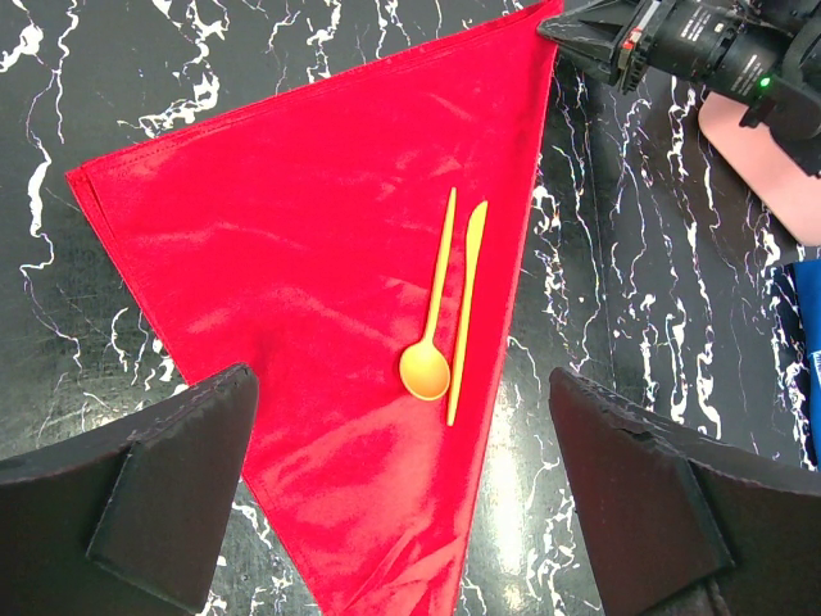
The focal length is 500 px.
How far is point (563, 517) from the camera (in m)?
0.416
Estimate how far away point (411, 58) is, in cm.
42.2
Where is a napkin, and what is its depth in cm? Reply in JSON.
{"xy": [308, 244], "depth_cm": 36.6}
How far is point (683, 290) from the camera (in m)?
0.504
